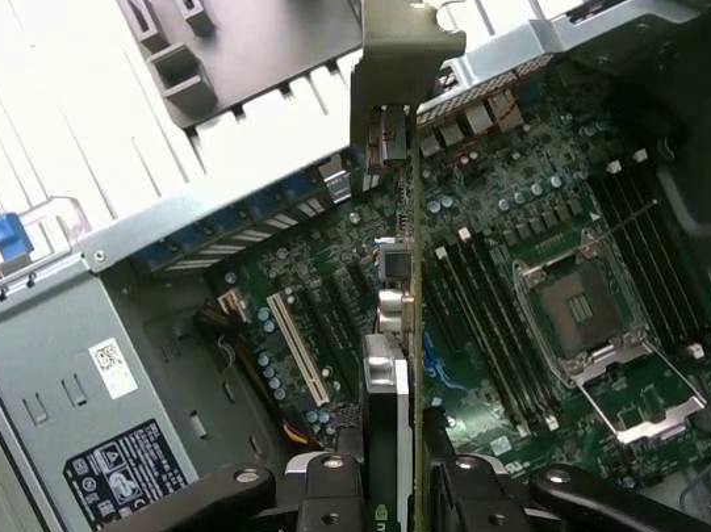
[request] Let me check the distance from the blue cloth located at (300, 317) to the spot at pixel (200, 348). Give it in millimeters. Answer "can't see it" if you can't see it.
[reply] can't see it
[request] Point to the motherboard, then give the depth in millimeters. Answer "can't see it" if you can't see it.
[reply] (531, 184), 374mm
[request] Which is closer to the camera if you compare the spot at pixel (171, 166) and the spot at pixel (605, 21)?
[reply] the spot at pixel (605, 21)
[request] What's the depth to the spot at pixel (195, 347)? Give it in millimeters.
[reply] 305mm
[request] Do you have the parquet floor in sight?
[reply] nope
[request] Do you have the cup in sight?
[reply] nope
